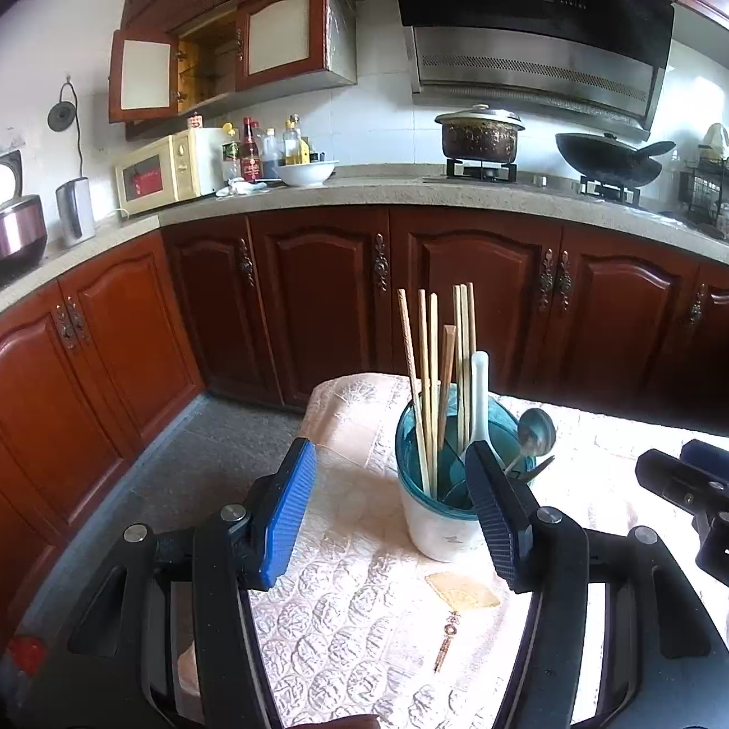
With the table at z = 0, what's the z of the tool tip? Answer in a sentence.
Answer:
The tips are 22.4 cm up.
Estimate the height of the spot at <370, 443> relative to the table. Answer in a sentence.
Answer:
It's 2.2 cm up.
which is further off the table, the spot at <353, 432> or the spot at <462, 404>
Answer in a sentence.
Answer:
It's the spot at <462, 404>.
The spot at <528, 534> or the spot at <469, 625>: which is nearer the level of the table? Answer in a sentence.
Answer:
It's the spot at <469, 625>.
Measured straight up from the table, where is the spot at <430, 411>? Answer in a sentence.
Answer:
Its height is 12.6 cm.
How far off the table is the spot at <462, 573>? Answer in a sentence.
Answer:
Its height is 0.0 cm.
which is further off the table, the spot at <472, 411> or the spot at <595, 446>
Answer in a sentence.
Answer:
The spot at <472, 411> is higher.
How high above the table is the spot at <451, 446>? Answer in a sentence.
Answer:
Its height is 8.8 cm.
